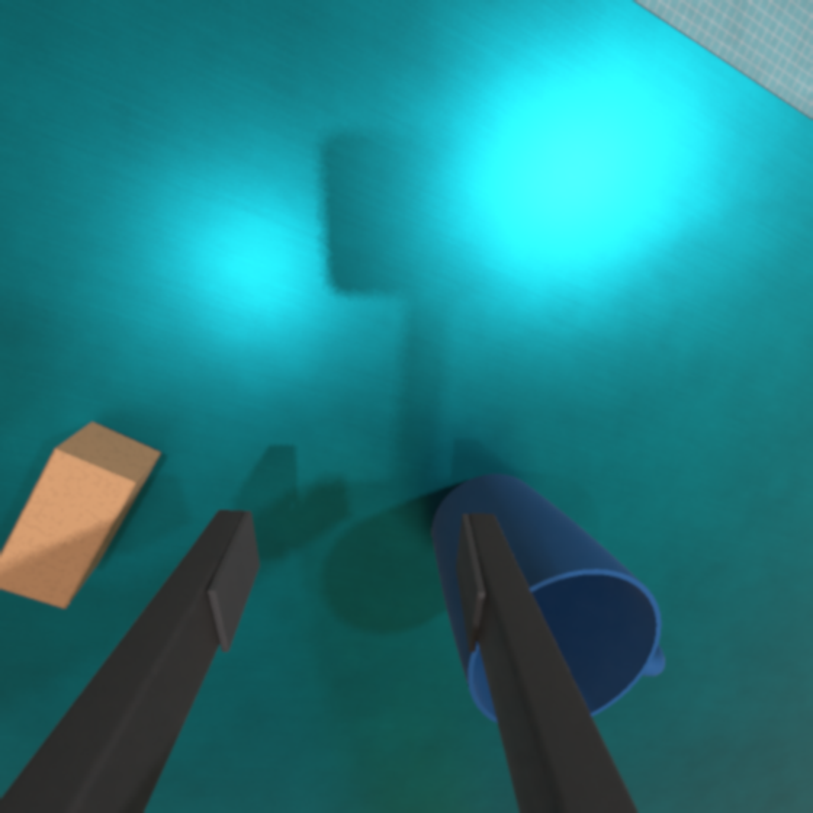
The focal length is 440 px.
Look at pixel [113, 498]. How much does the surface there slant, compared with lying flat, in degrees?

2 degrees.

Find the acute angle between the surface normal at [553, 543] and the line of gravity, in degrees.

87 degrees.

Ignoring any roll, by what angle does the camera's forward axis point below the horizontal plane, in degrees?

68 degrees.

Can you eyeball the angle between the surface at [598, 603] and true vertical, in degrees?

4 degrees.

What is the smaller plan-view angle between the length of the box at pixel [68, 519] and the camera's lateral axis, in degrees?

56 degrees.

